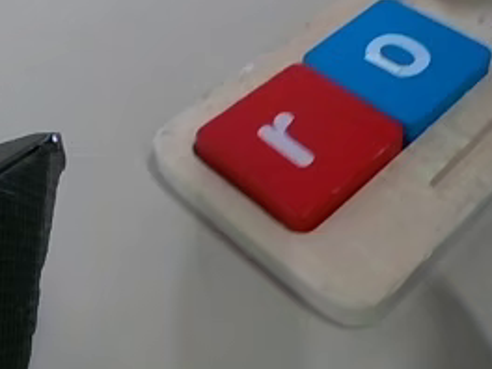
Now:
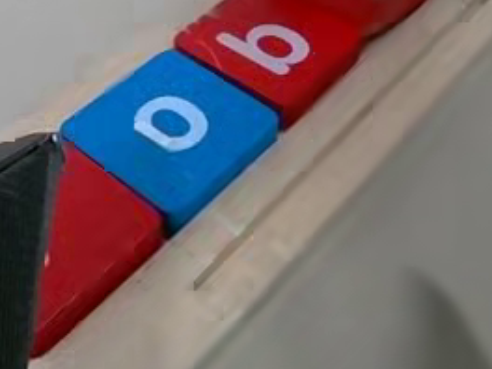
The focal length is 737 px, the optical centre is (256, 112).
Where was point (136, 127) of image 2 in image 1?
[362, 57]
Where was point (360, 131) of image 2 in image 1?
out of view
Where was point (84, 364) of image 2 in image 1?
[321, 236]
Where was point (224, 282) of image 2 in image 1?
[438, 187]
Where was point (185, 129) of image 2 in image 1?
[404, 61]
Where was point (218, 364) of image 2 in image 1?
[434, 251]
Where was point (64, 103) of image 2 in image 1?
[293, 39]
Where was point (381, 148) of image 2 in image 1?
out of view
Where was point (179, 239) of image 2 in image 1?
[399, 149]
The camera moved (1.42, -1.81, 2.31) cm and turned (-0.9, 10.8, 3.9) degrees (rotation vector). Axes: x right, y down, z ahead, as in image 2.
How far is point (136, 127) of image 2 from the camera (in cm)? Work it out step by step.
In image 1: (362, 57)
Lens distortion: small
Without the rotation = (362, 57) rotated by (0.9, -10.8, -3.9) degrees = (218, 44)
Shift in y = 44 - 127 = -83 px
Pixels from centre = 44 - 112 = -68 px
Depth = (focal length * move down - pixels from centre * move ahead) / shift = (737 * (-1.81) - (-68) * 2.31) / (-83) = (-1333.97 - (-157.08)) / (-83) = -1176.89 / (-83) = 14.2 cm
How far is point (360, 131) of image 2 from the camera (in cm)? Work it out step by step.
In image 1: out of view, so can't triangulate
Depth: about 15.2 cm
